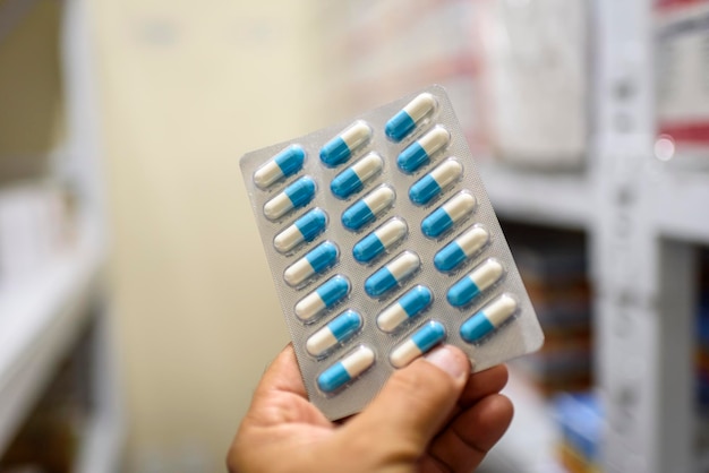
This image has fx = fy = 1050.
the spot at pixel (633, 336) depth value - 550 mm
range to the pill located at (488, 318) - 414 mm
distance the pill located at (488, 318) to the blister pack located at (385, 249) - 50 mm
spatial distance the spot at pixel (572, 195) to the capsule located at (346, 369) - 236 mm
distance from camera to the capsule located at (346, 369) - 419 mm
